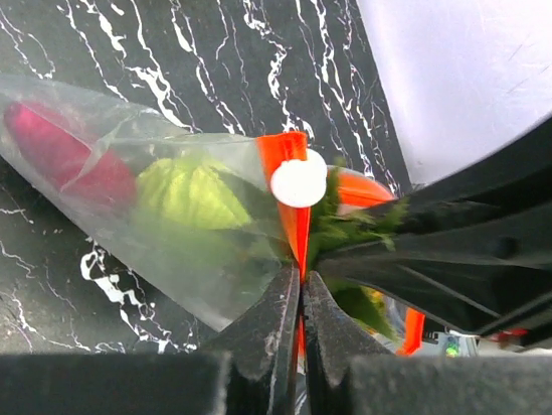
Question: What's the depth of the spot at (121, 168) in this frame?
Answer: 20.3 centimetres.

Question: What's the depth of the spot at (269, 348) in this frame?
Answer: 7.9 centimetres.

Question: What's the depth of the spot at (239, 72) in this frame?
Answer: 47.7 centimetres.

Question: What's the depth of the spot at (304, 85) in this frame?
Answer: 55.5 centimetres.

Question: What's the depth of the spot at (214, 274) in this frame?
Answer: 17.8 centimetres.

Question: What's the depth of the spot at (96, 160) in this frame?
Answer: 21.7 centimetres.

